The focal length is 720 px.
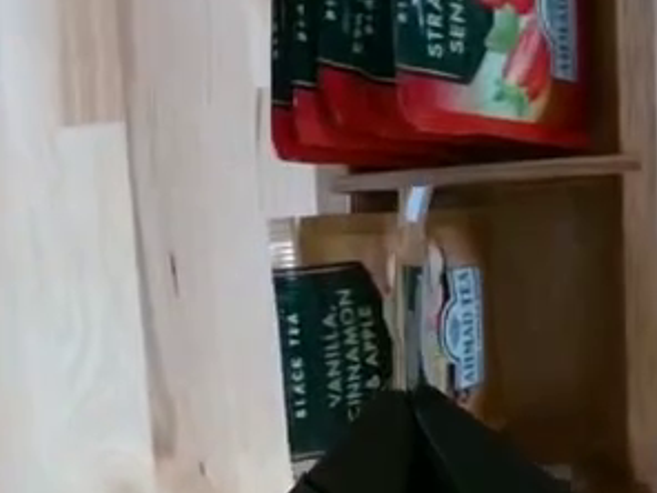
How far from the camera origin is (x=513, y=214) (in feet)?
0.603

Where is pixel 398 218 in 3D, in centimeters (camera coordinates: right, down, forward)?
(1.6, -0.6, 16.0)

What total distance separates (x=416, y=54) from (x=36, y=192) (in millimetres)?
147

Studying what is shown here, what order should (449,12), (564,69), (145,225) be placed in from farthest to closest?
(145,225) > (564,69) > (449,12)

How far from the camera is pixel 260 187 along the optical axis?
0.224 meters

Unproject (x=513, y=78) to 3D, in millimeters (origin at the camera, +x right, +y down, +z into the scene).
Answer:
(42, -38, 165)

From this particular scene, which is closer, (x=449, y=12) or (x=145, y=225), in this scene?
(x=449, y=12)

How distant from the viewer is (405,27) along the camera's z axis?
148 mm

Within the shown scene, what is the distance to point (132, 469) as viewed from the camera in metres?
0.235

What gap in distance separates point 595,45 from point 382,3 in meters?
0.059

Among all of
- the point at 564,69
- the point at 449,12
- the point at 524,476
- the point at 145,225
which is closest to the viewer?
the point at 524,476

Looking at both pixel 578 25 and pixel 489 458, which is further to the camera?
pixel 578 25

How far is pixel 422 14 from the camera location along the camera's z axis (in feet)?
0.491

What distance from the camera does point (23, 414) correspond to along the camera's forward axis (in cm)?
24.3

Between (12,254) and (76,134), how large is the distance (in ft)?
0.151

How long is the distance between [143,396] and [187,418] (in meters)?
0.017

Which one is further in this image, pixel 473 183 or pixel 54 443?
pixel 54 443

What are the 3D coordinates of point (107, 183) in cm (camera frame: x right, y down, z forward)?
(-7.1, -2.0, 23.5)

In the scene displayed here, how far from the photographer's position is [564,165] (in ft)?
0.529

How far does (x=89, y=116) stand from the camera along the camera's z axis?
235 mm

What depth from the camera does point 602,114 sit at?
0.558 ft

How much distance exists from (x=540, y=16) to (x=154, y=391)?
15.9 centimetres

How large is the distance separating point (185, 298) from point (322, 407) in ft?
0.293
